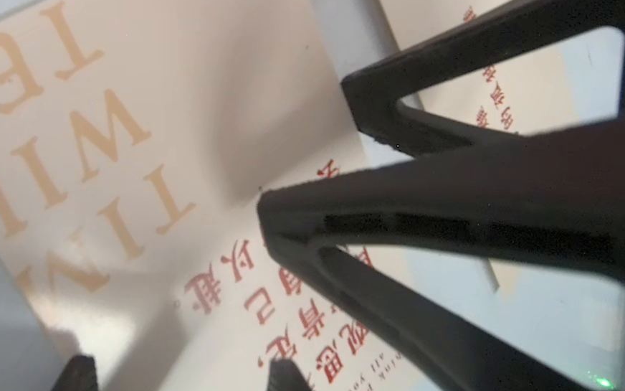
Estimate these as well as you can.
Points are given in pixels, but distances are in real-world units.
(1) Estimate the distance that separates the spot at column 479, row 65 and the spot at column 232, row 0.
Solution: Looks like 5.7cm.
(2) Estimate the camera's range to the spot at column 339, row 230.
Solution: Around 8.8cm.
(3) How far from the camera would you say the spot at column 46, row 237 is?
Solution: It's 8.7cm away.
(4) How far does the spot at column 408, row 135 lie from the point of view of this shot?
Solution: The depth is 13.2cm.
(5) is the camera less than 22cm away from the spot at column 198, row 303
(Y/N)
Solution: Y
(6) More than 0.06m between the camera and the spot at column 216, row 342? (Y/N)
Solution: Y
